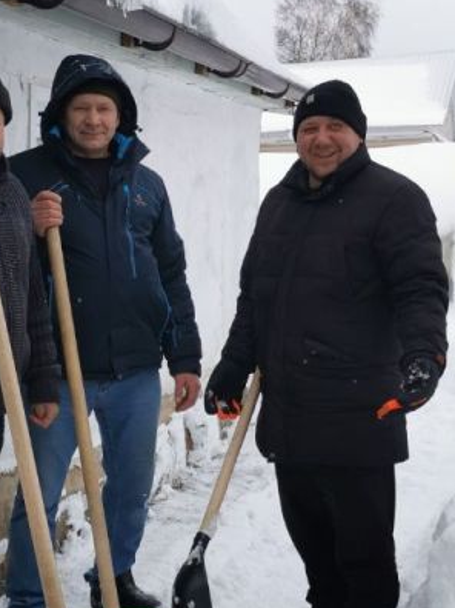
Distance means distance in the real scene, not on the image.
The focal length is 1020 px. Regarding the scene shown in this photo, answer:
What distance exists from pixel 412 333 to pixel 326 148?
633mm

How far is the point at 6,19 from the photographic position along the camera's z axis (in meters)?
4.10

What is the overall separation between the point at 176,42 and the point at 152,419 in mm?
1971

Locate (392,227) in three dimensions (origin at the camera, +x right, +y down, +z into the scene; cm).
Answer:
(48, -22, 306)

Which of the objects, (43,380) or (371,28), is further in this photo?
(371,28)

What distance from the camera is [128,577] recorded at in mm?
3675

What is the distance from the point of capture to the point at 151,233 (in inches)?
143

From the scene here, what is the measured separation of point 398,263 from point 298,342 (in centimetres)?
38

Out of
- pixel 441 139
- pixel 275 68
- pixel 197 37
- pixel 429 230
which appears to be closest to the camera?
pixel 429 230

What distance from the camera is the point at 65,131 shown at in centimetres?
335

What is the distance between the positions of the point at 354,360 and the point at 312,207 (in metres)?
0.49

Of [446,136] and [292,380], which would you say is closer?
[292,380]

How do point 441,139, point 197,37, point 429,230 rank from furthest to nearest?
point 441,139 > point 197,37 > point 429,230

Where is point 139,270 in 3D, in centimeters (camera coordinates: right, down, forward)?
(-30, -11, 349)

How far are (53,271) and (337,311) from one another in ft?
2.87

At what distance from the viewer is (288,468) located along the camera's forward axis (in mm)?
3280

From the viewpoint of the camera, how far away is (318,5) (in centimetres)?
4848

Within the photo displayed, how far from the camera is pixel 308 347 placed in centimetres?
314

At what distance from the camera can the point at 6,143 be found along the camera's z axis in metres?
4.19

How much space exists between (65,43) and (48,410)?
2.14 m

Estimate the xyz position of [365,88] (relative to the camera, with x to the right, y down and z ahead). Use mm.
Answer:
(3235, -5093, 24965)

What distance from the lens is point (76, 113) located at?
329cm

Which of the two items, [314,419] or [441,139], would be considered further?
[441,139]
